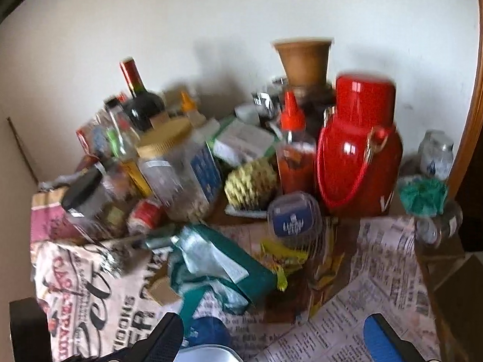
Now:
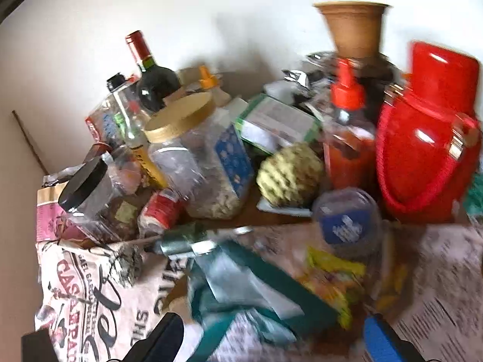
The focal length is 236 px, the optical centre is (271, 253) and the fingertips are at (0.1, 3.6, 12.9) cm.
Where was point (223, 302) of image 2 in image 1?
[194, 273]
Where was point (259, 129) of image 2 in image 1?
[227, 147]
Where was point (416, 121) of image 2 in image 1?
[341, 136]
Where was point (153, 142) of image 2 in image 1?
[142, 157]
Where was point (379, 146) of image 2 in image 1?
[317, 157]
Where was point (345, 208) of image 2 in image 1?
[292, 208]
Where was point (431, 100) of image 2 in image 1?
[351, 119]
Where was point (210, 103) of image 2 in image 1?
[188, 127]
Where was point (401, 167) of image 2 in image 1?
[332, 173]
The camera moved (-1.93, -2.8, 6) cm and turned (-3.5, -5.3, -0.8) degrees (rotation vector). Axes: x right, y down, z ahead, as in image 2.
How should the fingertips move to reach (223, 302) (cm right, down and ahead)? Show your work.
Match in image 1: (194, 273)
Lens distortion: small
Corrected for the turn = (194, 273) rotated by (3.5, 5.3, 0.8) degrees = (218, 257)
Parallax in y = 257 − 302 = -45 px
Pixels from centre = 257 − 253 = 4 px
Depth = (focal length × move down − pixels from centre × move ahead) ÷ parallax = (236 × (-2.8) − 4 × 6) ÷ (-45) = (-660.8 − 24) ÷ (-45) = -684.8 ÷ (-45) = 15.2 cm
Right of the camera = (x − centre x) × depth ÷ focal length = (223 − 271) × 15.2 ÷ 236 = -3.1 cm
Down from the camera = (y − centre y) × depth ÷ focal length = (302 − 253) × 15.2 ÷ 236 = 3.2 cm
From the fingertips = (right, down, depth) − fingertips = (-3.1, 3.2, 15.2) − (0.1, 3.6, 12.9) = (-3.2, -0.4, 2.3) cm
Between the fingers? no
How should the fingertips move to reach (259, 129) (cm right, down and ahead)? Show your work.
Match in image 1: (227, 147)
Lens distortion: too large to triangulate
Depth ≈ 29.4 cm
Right of the camera ≈ -1.7 cm
Down from the camera ≈ -17.1 cm
From the fingertips = (right, down, depth) − fingertips = (-1.7, -17.1, 29.4) − (0.1, 3.6, 12.9) = (-1.8, -20.7, 16.5) cm
Between the fingers? no
